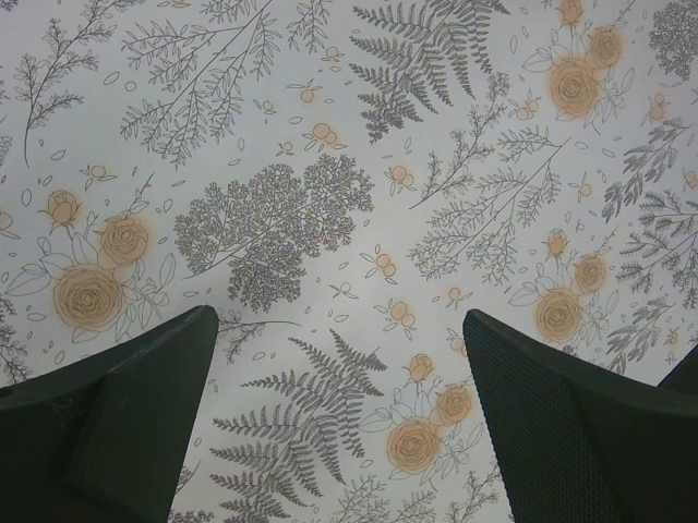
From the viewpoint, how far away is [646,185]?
334 millimetres

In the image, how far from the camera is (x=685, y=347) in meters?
0.35

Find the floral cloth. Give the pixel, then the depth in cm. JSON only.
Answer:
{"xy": [349, 218], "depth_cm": 28.8}

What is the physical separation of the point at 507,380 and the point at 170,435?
89 mm

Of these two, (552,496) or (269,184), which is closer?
(552,496)

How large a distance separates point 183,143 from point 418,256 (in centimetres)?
17.0

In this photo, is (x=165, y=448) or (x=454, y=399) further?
(x=454, y=399)

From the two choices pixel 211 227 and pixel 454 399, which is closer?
pixel 211 227

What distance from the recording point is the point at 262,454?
0.28 m

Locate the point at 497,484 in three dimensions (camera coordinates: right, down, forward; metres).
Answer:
(0.119, 0.166, 0.321)

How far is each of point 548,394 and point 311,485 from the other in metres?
0.25

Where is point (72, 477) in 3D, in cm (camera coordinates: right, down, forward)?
(-4.6, 3.6, 7.2)

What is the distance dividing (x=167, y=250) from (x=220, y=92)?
10.5 cm

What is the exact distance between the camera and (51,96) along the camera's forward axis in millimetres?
248

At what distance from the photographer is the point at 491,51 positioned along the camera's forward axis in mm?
302

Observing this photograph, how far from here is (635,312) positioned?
338 millimetres

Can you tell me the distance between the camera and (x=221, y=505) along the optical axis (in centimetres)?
28.0

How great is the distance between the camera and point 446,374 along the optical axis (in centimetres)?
30.7
